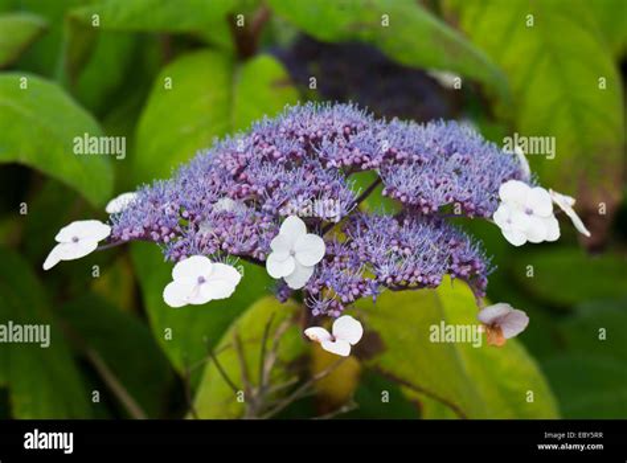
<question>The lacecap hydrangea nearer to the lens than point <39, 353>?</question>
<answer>yep</answer>
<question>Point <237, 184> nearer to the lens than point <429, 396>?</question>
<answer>yep</answer>
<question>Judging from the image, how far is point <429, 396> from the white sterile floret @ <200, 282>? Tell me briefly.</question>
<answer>The vector from point <429, 396> to the white sterile floret @ <200, 282> has a length of 18.6 centimeters.</answer>
